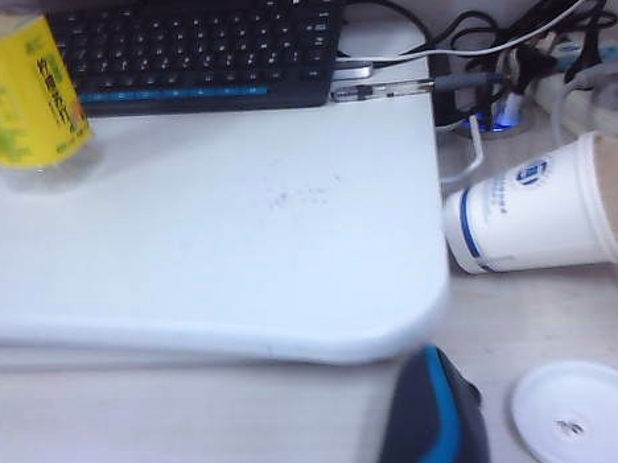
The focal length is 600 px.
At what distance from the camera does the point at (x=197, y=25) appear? Approx. 21.7 in.
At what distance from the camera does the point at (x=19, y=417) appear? Approx. 13.5 in.
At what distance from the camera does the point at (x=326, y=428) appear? Approx. 11.9 in.
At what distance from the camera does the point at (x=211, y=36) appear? Approx. 21.1 in.
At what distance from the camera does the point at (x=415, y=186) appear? Approx. 14.3 in.
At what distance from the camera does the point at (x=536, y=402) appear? Approx. 11.5 in.
